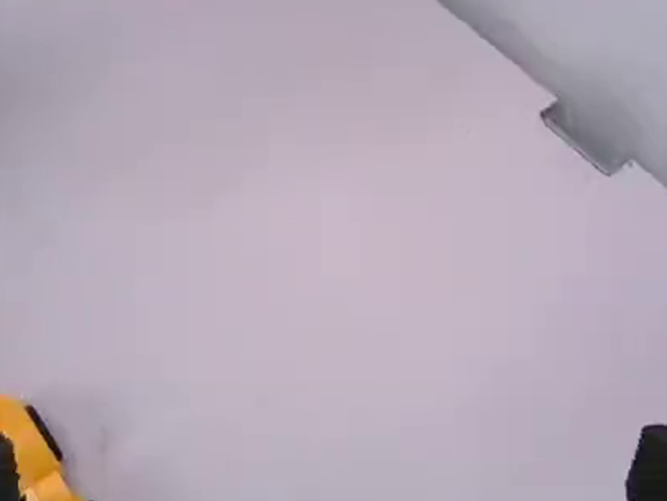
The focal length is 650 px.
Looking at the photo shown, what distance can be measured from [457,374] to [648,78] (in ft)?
0.850

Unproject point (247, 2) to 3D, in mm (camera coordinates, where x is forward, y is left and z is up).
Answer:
(460, 62, 179)

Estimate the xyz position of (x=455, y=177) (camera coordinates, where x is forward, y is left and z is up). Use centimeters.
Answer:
(41.0, -7.7, 4.7)

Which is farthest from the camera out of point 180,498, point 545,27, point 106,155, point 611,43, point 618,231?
point 545,27

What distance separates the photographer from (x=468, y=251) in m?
0.381

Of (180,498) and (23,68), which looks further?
(23,68)

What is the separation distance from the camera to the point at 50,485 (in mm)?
247

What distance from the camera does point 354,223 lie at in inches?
14.74

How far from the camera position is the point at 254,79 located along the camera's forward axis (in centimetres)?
41.9

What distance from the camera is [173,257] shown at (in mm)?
338

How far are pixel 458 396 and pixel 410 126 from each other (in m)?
0.184

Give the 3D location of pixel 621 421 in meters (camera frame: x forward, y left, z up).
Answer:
(0.342, -0.151, -0.089)

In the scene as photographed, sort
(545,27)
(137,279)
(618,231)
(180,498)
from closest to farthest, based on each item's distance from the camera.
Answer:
1. (180,498)
2. (137,279)
3. (618,231)
4. (545,27)

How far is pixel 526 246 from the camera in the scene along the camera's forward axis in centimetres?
39.2

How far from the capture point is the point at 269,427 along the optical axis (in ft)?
0.990

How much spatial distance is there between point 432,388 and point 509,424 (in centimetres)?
4.2

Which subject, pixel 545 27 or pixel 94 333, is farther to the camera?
pixel 545 27

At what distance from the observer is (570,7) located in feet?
1.496

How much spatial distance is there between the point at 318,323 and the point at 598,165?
0.778 feet

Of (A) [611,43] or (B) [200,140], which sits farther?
(A) [611,43]

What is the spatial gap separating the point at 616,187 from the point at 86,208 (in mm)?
338

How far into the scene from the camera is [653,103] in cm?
44.7

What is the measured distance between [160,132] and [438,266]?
0.595 ft
